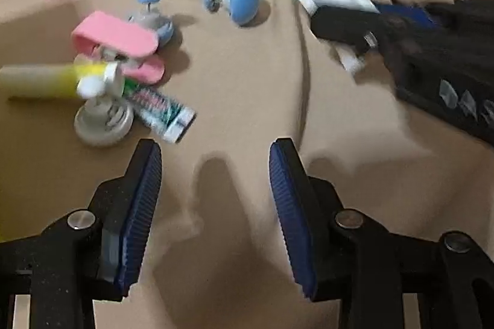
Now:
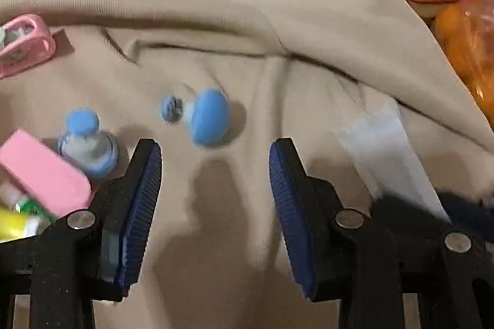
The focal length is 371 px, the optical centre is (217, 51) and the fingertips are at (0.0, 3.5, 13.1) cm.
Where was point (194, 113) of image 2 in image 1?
out of view
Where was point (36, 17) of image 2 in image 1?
out of view
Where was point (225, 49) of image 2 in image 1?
out of view
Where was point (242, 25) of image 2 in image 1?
out of view
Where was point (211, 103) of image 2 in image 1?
out of view
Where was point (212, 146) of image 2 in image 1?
[244, 26]
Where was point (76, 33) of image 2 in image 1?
out of view
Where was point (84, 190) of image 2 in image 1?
[155, 43]
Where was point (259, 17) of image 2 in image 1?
out of view
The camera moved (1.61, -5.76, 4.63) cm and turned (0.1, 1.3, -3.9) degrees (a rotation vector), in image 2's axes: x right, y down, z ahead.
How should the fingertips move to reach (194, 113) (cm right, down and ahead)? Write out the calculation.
In image 1: out of view, so can't triangulate
Depth by eye: about 16.0 cm
Right of the camera = (x - centre x) * depth / focal length = (194 - 217) * 16.0 / 371 = -1.0 cm
Down from the camera = (y - centre y) * depth / focal length = (113 - 51) * 16.0 / 371 = 2.7 cm
Offset = (right, down, depth) - fingertips = (-1.0, 2.7, 16.0) - (0.0, 3.5, 13.1) = (-1.0, -0.8, 2.9) cm
Is that point where the fingertips would close? no
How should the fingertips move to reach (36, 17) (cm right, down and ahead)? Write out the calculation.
In image 1: out of view, so can't triangulate
Depth by eye: about 17.8 cm
Right of the camera: about -9.5 cm
Down from the camera: about -1.8 cm
Offset = (right, down, depth) - fingertips = (-9.5, -1.8, 17.8) - (0.0, 3.5, 13.1) = (-9.5, -5.3, 4.7) cm
Is that point where the fingertips would close? no
